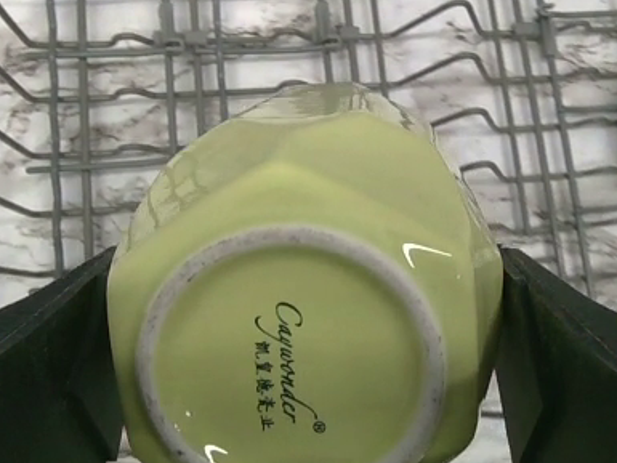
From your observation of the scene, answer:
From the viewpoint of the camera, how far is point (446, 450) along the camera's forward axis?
0.108m

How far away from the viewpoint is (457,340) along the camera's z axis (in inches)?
4.04

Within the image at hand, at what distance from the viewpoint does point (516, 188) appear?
344mm

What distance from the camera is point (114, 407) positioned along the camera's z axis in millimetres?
131

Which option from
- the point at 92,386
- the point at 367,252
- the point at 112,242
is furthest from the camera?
the point at 112,242

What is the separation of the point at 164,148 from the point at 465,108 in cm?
16.7

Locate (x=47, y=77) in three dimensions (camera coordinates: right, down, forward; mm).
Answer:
(-136, -81, 330)

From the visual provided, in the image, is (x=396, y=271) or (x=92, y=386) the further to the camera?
(x=92, y=386)

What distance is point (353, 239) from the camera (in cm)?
9.5

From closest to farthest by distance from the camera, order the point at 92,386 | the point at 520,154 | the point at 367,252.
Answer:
the point at 367,252 < the point at 92,386 < the point at 520,154

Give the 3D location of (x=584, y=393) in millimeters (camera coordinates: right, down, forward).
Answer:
(40, 23, 90)

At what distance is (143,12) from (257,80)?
7.3 cm

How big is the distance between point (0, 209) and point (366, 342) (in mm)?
276

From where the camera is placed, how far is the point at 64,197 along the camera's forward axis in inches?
12.65

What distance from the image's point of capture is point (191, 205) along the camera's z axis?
0.102 meters

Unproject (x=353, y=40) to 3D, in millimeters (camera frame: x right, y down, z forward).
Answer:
(25, -107, 344)

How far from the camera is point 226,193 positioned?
10.0 cm

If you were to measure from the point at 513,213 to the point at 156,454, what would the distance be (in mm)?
276

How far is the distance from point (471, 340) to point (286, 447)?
0.114 ft

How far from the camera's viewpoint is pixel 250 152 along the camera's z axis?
10.7cm

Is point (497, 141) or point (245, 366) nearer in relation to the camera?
point (245, 366)

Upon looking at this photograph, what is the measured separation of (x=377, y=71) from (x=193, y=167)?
0.251 metres

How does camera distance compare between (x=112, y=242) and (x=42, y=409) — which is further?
(x=112, y=242)
